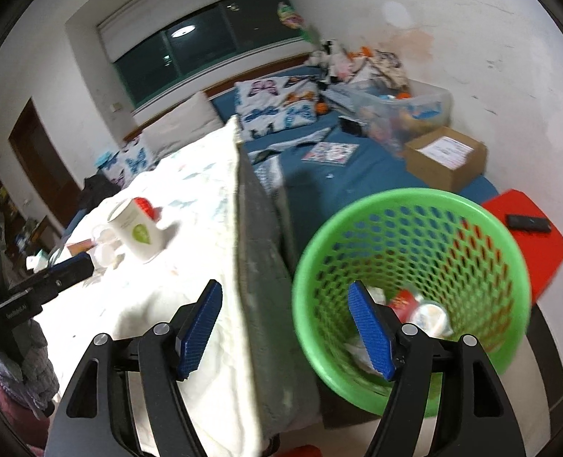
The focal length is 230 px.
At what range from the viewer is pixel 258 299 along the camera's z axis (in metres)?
0.22

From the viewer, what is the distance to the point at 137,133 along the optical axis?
5.840 feet

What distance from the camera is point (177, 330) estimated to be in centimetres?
7.8

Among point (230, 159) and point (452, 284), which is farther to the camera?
point (230, 159)

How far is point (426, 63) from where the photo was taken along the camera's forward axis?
0.60 metres

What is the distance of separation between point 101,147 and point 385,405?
249.3cm

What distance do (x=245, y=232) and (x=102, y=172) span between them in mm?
2094

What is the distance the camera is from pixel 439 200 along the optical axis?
0.25 m

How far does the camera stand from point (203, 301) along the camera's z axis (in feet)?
0.31

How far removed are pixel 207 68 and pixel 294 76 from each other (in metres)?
1.14

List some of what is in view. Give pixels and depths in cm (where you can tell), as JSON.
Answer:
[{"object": "clear storage bin", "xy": [404, 102]}, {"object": "blue sheet", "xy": [356, 169], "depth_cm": 79.6}, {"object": "cardboard box", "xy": [445, 158], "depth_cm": 59.0}, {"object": "red stool", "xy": [532, 238]}, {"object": "brown door", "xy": [40, 154]}, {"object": "dark window", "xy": [209, 51]}]

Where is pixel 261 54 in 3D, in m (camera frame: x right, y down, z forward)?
(-0.210, -1.742, 1.768)

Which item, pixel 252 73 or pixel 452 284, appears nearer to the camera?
pixel 452 284

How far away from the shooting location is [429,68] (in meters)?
0.59

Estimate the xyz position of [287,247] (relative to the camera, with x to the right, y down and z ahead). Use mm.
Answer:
(18, 54, 657)

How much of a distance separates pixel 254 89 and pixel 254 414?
1671 millimetres

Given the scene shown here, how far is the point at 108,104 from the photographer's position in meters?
1.50

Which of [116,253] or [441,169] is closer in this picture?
[116,253]
